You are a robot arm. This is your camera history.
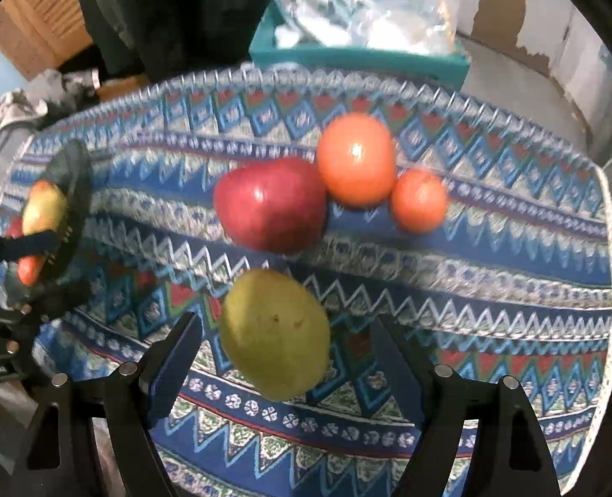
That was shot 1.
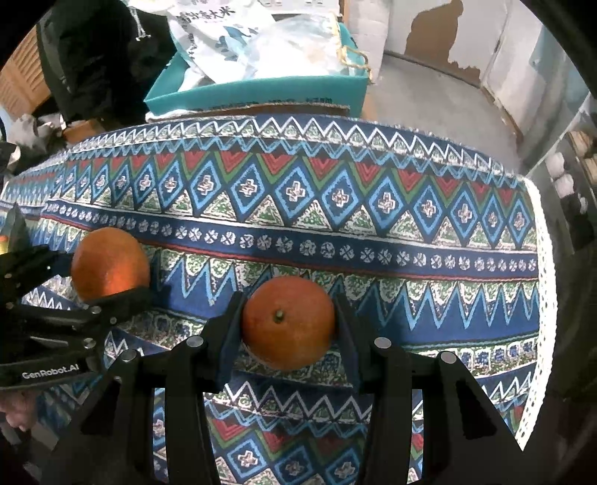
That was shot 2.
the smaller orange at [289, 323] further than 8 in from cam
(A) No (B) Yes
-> A
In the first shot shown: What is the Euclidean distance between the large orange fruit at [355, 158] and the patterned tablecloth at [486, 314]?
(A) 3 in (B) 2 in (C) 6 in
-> C
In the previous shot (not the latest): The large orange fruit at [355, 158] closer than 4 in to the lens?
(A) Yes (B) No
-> B
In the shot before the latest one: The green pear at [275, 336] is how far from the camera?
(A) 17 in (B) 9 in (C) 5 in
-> C
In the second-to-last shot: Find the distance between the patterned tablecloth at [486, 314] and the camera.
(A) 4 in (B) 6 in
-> B
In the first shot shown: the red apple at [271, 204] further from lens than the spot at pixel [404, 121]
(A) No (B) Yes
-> A
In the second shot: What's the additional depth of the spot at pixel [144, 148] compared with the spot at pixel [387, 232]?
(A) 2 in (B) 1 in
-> B
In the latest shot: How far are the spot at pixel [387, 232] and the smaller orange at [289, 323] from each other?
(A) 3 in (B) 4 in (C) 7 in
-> B
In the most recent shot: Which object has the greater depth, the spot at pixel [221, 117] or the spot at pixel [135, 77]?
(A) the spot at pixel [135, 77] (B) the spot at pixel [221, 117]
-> A
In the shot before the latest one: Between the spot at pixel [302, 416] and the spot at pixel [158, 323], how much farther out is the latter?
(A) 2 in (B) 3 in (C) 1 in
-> C
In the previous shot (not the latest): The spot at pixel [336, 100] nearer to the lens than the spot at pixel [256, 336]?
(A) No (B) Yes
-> A
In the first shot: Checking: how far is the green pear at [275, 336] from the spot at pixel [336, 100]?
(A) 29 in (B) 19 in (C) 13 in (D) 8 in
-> D
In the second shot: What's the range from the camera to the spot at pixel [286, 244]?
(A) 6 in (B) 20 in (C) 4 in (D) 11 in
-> A
